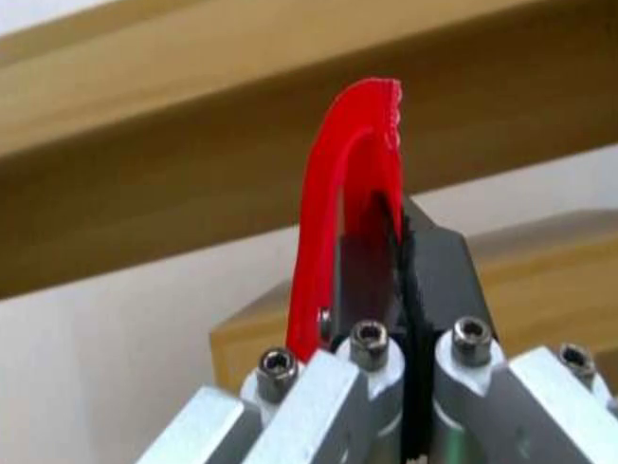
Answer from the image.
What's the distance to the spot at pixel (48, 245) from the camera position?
36.5 inches

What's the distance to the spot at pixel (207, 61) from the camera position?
19.6 inches

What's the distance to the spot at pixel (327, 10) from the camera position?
18.7 inches

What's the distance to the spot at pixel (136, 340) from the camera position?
48.8 inches

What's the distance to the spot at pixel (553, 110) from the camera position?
29.3 inches

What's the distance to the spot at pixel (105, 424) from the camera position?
49.9 inches

